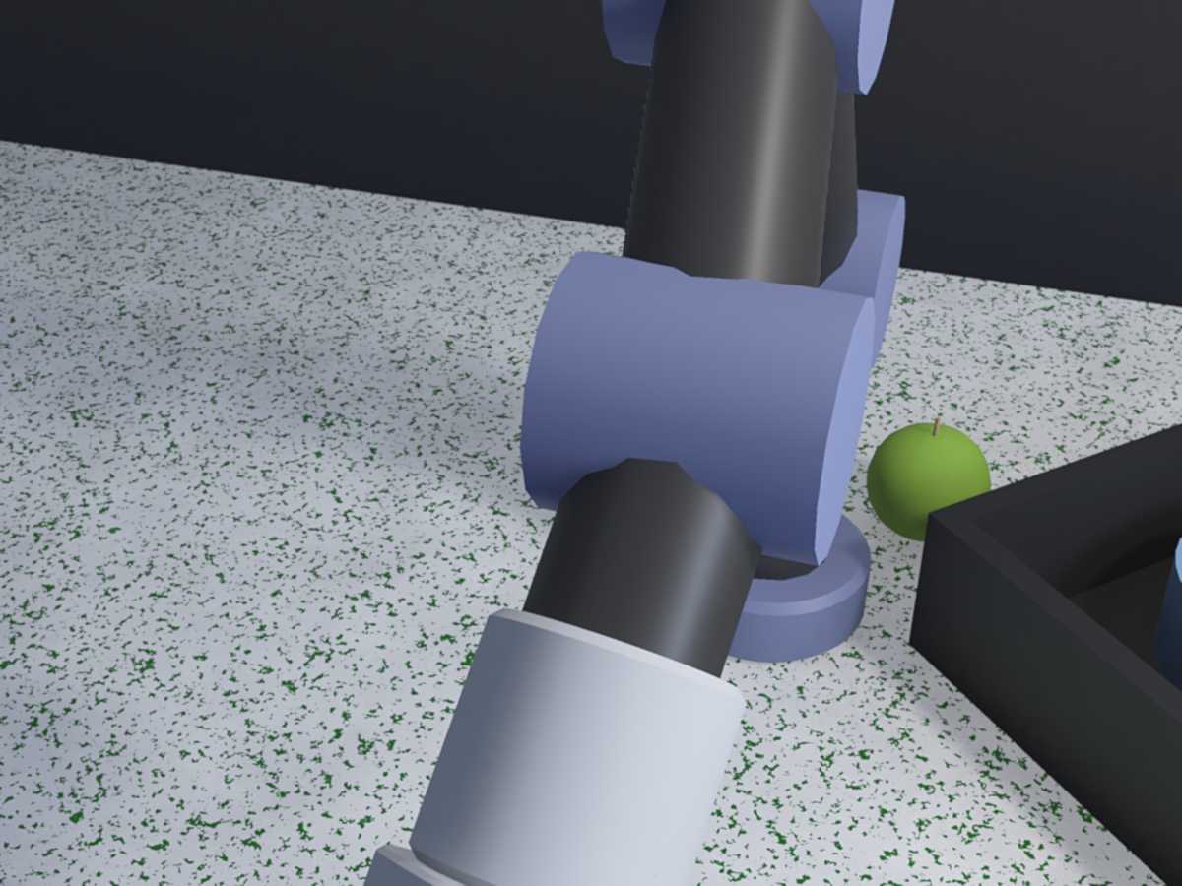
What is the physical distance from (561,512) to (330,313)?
60.7 centimetres

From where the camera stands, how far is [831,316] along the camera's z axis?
418 mm

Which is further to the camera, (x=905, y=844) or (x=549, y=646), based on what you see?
(x=905, y=844)

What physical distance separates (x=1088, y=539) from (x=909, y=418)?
173 millimetres

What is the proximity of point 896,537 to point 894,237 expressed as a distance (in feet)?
0.678

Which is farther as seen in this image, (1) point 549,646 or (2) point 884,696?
(2) point 884,696

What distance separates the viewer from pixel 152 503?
0.850 metres

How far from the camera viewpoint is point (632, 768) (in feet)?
1.308

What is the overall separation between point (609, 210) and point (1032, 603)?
0.664 meters

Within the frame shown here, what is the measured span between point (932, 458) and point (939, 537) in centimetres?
8.8

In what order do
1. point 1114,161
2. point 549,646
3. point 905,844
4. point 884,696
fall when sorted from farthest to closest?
point 1114,161
point 884,696
point 905,844
point 549,646

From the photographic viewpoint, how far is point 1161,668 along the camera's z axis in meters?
0.744

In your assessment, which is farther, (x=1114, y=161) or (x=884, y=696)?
(x=1114, y=161)

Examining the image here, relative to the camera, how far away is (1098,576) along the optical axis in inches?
31.04

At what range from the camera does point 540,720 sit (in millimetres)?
401

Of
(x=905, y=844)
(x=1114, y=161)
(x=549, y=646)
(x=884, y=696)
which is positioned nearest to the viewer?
(x=549, y=646)

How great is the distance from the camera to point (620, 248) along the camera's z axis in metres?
1.089

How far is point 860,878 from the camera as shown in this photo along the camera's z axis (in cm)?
64.9

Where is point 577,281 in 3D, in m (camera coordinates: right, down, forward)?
(-0.003, -0.042, 0.432)

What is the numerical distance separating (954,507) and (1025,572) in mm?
50

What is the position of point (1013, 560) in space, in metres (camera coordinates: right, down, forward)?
(0.177, 0.049, 0.692)

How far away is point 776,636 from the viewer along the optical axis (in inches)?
29.11

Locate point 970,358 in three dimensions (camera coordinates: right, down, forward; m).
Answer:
(0.224, -0.050, 0.977)
